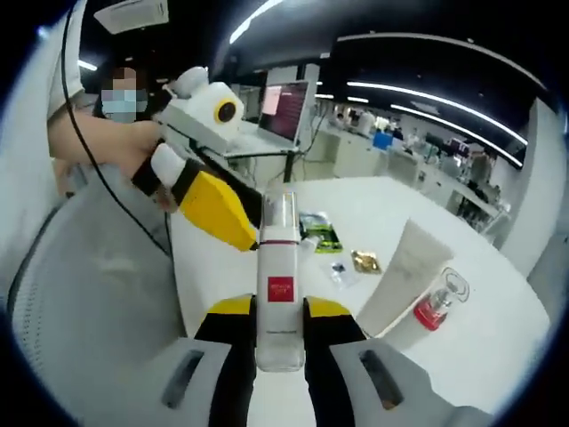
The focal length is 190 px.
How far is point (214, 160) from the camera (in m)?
0.178
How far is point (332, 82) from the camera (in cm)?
397.7
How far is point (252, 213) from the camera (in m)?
0.155
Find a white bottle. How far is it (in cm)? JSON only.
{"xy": [279, 295], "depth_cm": 10.2}
